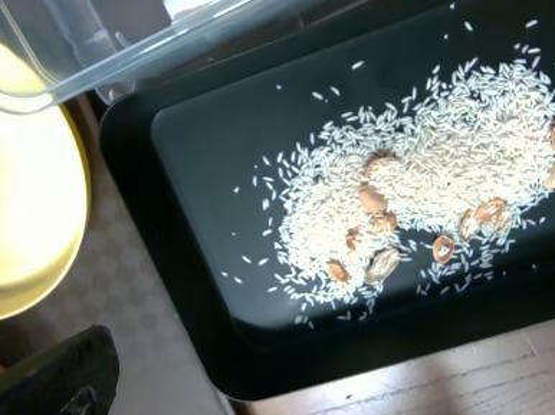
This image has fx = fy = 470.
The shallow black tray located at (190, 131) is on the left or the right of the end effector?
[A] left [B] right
A
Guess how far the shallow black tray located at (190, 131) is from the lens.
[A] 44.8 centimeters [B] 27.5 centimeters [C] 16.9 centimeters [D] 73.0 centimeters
B
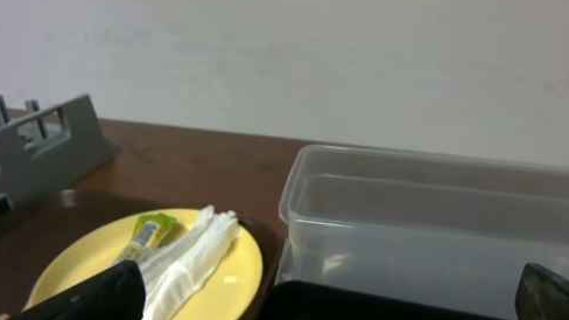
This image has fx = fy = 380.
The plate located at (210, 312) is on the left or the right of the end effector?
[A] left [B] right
A
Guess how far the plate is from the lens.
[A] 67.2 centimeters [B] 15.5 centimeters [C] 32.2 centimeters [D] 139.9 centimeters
C
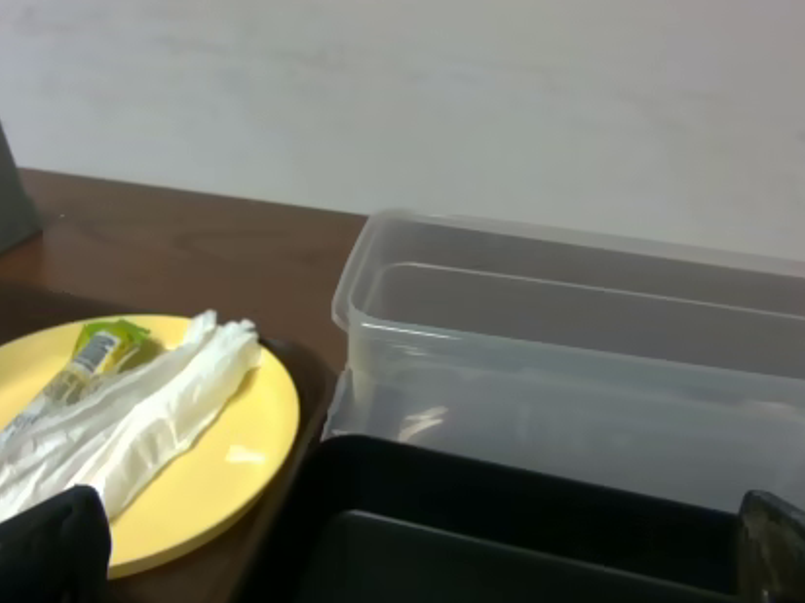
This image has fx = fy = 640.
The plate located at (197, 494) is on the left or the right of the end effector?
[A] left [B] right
A
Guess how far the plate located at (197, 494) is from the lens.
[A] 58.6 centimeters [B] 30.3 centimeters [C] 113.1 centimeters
B
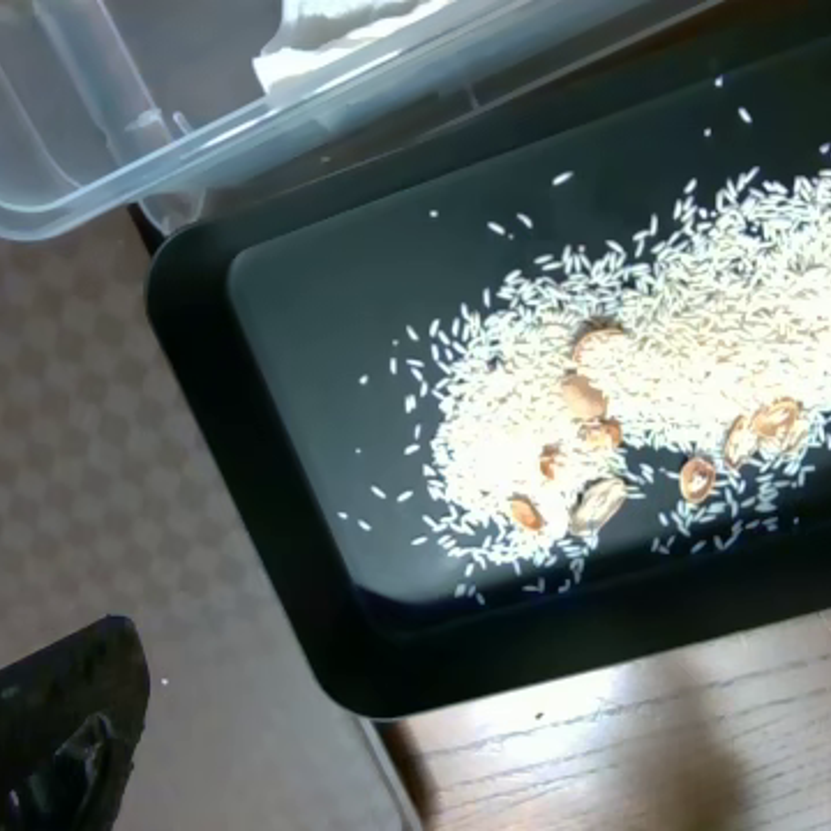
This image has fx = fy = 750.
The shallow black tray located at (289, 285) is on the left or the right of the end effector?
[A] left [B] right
A
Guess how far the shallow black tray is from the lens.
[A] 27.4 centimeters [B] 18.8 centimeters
A
